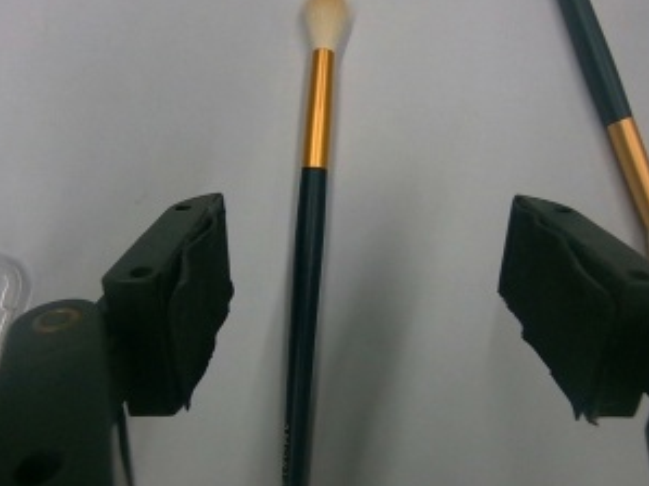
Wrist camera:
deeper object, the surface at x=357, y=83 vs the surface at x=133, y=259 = surface at x=357, y=83
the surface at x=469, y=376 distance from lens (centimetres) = 13.9
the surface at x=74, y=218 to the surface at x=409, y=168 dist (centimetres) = 9.9
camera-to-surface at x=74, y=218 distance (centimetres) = 13.7
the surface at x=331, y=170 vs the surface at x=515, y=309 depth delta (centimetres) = 3.9
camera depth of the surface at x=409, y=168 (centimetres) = 14.4
